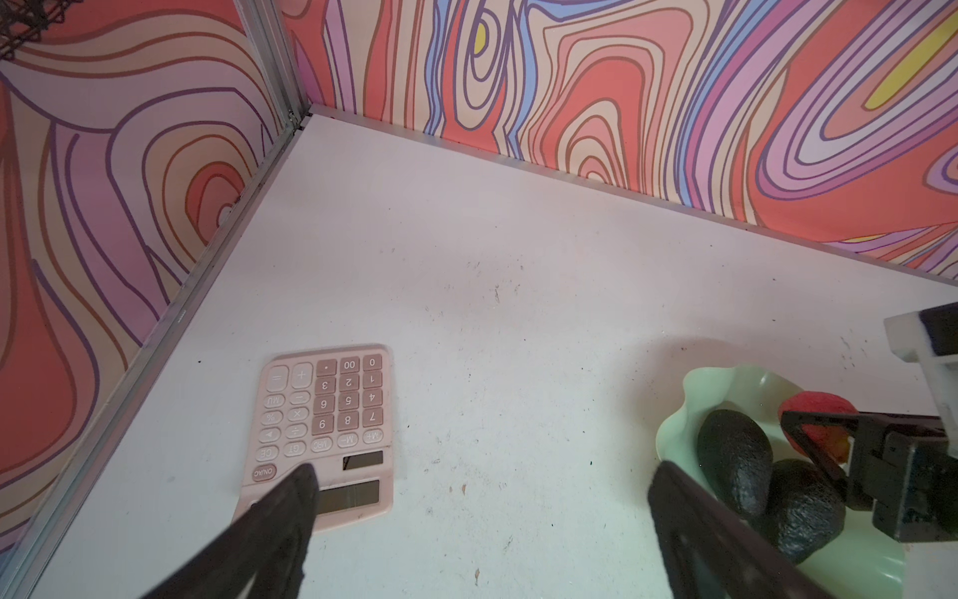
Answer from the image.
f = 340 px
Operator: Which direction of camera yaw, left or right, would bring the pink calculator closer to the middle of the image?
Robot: Left.
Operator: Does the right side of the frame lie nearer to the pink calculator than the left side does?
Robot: No.
